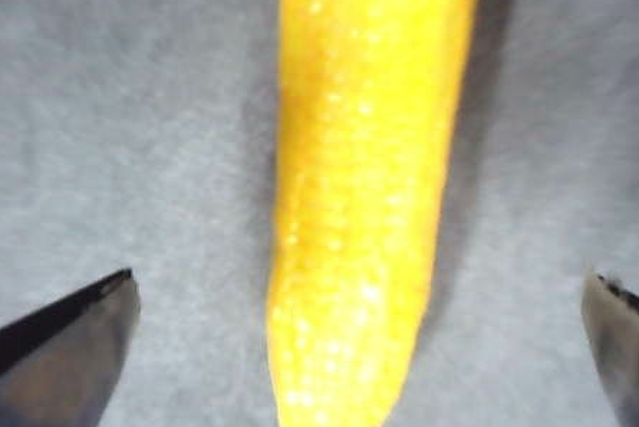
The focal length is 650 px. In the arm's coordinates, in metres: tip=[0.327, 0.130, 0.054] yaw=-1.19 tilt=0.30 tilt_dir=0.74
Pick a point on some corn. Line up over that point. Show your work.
Corn: pixel (365, 144)
Where the gripper would land: (376, 278)
Offset right in the picture ≈ -0.002 m
Offset up in the picture ≈ 0.029 m
Picture right, in the arm's axes = (cos(yaw), sin(yaw)) = (cos(-1.19), sin(-1.19)) = (0.372, -0.928)
Picture up, in the arm's axes = (-sin(yaw), cos(yaw)) = (0.928, 0.372)
Move = offset right · picture right + offset up · picture up = -0.002 · (0.372, -0.928) + 0.029 · (0.928, 0.372) = (0.026, 0.013) m
Target = tip + move = (0.327, 0.130) + (0.026, 0.013) = (0.353, 0.143) m
Length of the move = √(0.026² + 0.013²) = 0.029 m
Lined up to begin with (within 0.02 m)? 0.029 ≥ 0.02, so no
